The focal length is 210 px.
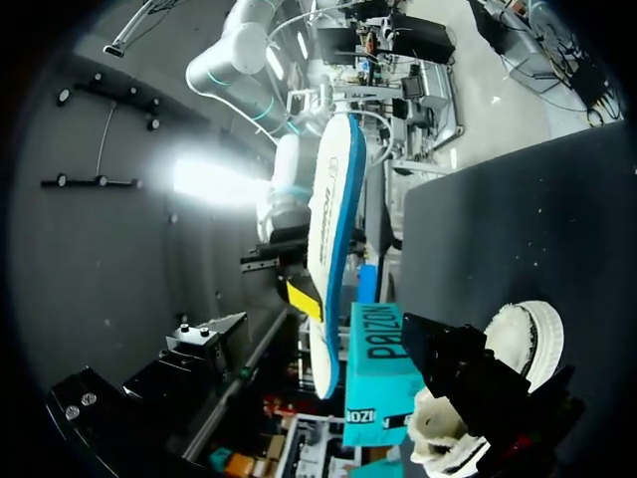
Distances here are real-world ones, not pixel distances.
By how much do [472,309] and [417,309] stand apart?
25.2cm

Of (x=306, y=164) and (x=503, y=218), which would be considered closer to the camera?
(x=503, y=218)

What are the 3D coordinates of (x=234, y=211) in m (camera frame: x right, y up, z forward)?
(-1.728, 0.643, 3.697)

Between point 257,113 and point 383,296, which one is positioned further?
point 383,296

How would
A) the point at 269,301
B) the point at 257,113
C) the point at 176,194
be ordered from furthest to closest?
1. the point at 269,301
2. the point at 176,194
3. the point at 257,113

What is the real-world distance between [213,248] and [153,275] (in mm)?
1306

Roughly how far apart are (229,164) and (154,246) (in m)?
1.816

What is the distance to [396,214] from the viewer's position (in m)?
1.294

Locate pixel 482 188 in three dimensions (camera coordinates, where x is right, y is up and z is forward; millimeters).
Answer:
(217, 79, 225)

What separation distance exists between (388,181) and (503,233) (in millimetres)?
1090

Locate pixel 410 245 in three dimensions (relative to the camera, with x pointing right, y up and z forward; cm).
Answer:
(25.1, 0.0, 58.7)

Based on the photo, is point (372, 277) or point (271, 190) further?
point (372, 277)

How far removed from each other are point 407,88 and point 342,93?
62.2cm

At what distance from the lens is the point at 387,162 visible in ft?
3.836

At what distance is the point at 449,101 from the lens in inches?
48.11

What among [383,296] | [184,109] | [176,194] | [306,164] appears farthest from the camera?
[176,194]

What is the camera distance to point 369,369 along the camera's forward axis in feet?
1.119

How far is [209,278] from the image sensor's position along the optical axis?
10.137 feet

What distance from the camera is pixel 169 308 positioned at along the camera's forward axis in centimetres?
216.6

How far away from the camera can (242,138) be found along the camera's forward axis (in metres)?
3.226

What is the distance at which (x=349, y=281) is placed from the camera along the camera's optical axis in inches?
77.07

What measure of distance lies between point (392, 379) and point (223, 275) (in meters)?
3.746

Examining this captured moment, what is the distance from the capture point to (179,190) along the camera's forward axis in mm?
1476
